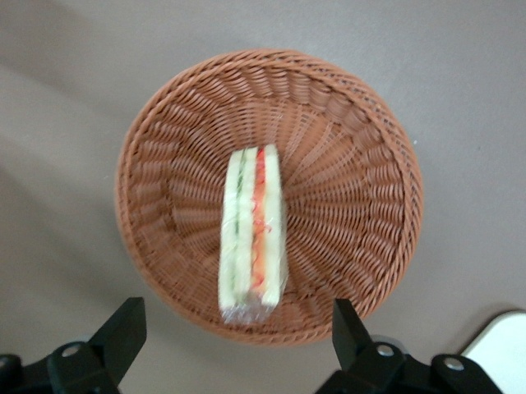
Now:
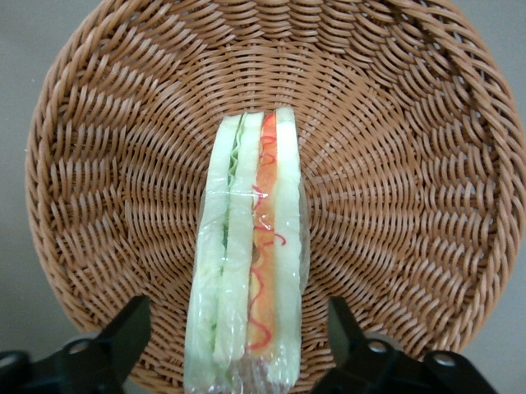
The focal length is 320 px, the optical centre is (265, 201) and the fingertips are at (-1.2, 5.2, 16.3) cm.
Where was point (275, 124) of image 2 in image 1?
[264, 156]
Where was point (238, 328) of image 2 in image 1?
[245, 277]
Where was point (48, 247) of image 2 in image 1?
[130, 240]
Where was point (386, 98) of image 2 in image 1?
[338, 131]
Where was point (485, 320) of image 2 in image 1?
[404, 271]
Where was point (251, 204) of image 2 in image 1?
[250, 209]
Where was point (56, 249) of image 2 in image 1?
[134, 241]
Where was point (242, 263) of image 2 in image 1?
[247, 243]
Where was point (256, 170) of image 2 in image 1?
[253, 187]
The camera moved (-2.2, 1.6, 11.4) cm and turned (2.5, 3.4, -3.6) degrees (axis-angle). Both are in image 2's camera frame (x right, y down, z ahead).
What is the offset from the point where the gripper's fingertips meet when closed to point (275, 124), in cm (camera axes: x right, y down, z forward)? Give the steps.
In image 1: (264, 156)
Lens distortion: small
Without the rotation = (264, 156) rotated by (-2.5, -3.4, 3.6) degrees = (247, 170)
Disparity in y = 170 - 124 = 46 px
Pixels from centre = 170 - 201 = -31 px
Depth = (focal length * move down - pixels from centre * move ahead) / disparity = (320 * 1.6 - (-31) * 11.4) / 46 = (512 - (-353.4)) / 46 = 865.4 / 46 = 18.8 cm
Right of the camera = (x - centre x) * depth / focal length = (275 - 265) * 18.8 / 320 = 0.6 cm
Down from the camera = (y - centre y) * depth / focal length = (124 - 201) * 18.8 / 320 = -4.5 cm
Offset = (right, down, depth) - fingertips = (0.6, -4.5, 18.8) - (-1.2, 5.2, 16.3) = (1.8, -9.7, 2.5) cm
Would closing now pinch that exact spot? no
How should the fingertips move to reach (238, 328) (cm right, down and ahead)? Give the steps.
In image 1: (245, 277)
Lens distortion: small, but the point shifts too little to triangulate reliably
Estimated depth ≈ 13.6 cm
Right of the camera = (x - centre x) * depth / focal length = (238 - 265) * 13.6 / 320 = -1.1 cm
Down from the camera = (y - centre y) * depth / focal length = (328 - 201) * 13.6 / 320 = 5.4 cm
Offset = (right, down, depth) - fingertips = (-1.1, 5.4, 13.6) - (-1.2, 5.2, 16.3) = (0.1, 0.2, -2.7) cm
Would closing now pinch that exact spot? maybe
